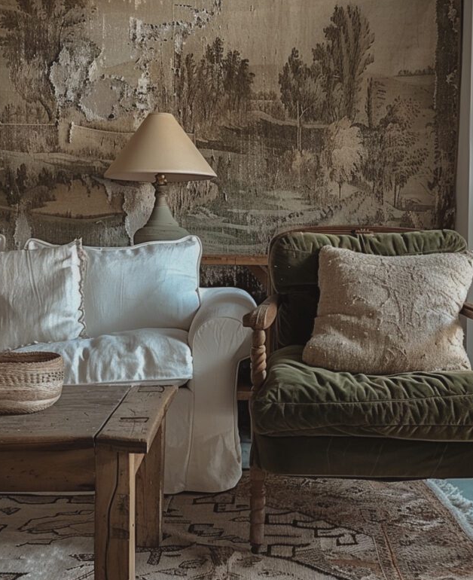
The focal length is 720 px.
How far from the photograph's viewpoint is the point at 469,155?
10.2 feet

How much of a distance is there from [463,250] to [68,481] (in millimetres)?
1541

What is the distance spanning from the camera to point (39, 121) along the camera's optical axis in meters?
3.29

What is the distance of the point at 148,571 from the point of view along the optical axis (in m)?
1.79

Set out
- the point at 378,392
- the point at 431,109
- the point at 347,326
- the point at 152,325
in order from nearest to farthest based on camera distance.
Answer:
the point at 378,392 < the point at 347,326 < the point at 152,325 < the point at 431,109

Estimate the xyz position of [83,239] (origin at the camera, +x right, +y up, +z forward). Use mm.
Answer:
(-699, 233, 3321)

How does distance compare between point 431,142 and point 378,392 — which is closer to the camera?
point 378,392

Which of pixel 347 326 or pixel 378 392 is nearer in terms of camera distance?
pixel 378 392

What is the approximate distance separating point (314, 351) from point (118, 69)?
5.97 feet

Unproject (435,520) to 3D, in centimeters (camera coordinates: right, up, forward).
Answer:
(58, -67, 211)

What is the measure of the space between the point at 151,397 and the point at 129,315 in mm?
961

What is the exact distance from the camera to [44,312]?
264cm

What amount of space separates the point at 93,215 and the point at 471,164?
1696 millimetres

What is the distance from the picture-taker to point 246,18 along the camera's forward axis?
128 inches

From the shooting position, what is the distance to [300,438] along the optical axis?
5.99 ft

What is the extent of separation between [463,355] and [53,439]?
1.22 meters

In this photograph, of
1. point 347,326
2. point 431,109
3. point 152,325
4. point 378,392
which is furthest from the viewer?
point 431,109

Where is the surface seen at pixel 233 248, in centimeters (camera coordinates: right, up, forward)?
(-2, 19, 331)

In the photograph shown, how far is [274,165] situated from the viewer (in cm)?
328

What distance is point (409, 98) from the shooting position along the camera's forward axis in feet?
10.6

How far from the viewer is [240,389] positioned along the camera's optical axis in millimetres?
2667

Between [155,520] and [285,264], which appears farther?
[285,264]

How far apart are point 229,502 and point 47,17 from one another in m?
2.29
